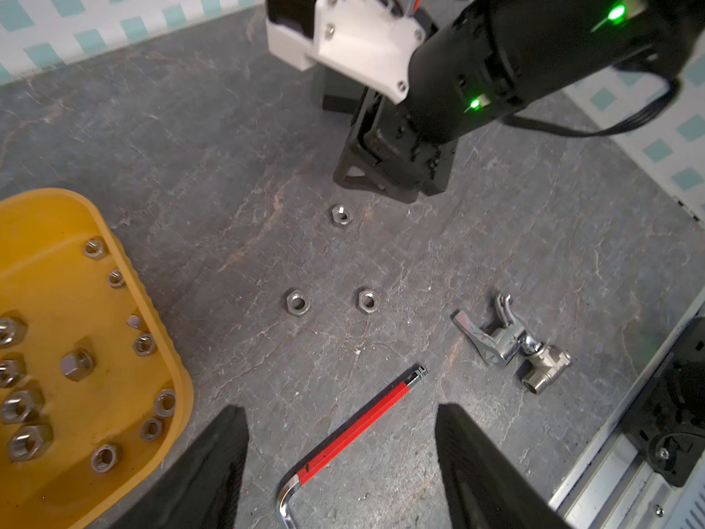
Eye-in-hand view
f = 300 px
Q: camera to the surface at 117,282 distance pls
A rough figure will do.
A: 286 millimeters.
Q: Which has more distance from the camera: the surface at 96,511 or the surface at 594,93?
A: The surface at 594,93 is deeper.
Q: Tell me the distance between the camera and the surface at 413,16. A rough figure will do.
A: I'd estimate 190 millimeters.
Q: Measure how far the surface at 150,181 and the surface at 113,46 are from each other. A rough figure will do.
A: My estimate is 248 millimeters.
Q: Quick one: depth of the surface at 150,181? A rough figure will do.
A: That's 331 millimeters.
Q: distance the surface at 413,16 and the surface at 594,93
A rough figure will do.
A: Estimated: 507 millimeters.
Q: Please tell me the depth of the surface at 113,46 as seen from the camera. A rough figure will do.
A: The camera is 404 millimeters from the surface at 113,46.
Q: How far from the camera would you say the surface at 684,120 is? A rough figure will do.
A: It's about 461 millimeters away.
